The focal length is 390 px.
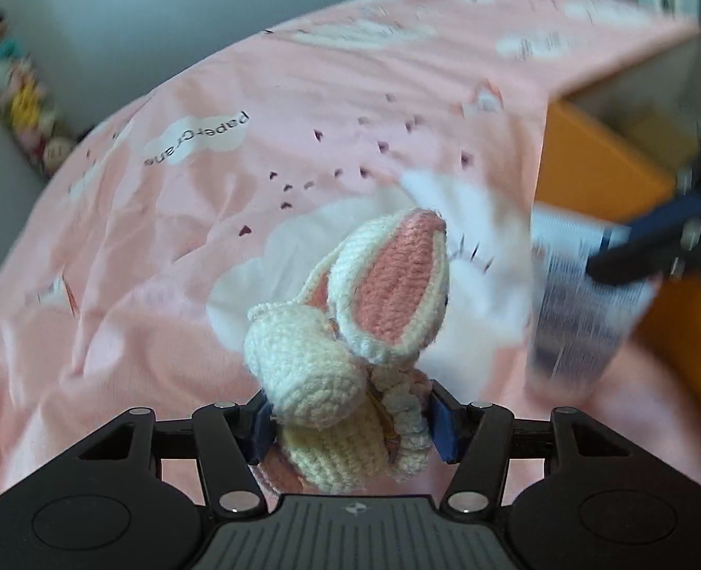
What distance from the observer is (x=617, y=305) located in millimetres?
121

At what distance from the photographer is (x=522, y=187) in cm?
25.3

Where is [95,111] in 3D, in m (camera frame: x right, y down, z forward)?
(-1.294, -0.888, 1.522)

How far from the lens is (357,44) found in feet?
1.698

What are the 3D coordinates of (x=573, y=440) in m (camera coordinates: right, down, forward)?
(0.052, 0.036, 0.074)

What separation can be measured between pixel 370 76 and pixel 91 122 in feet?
6.044

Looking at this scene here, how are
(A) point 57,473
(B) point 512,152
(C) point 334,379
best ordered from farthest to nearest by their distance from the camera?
(B) point 512,152 > (C) point 334,379 > (A) point 57,473

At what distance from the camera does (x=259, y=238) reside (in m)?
0.273

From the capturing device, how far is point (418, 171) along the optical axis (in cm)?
28.8

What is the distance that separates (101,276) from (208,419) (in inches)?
11.44

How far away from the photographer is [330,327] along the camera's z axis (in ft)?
0.403

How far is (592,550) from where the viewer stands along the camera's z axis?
0.040 metres

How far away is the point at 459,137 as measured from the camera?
0.284m

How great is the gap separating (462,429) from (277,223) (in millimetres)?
215

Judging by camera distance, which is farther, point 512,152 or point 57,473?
point 512,152

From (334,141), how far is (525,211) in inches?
9.00

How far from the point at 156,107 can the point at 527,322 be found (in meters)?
0.644

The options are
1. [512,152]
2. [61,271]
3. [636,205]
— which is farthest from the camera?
[61,271]

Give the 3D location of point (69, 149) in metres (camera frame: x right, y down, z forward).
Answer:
(-1.352, -0.664, 1.434)

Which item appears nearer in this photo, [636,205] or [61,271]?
[636,205]

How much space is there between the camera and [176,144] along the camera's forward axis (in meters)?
0.478

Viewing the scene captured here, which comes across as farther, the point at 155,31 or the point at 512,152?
the point at 155,31

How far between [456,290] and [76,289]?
1.186 ft
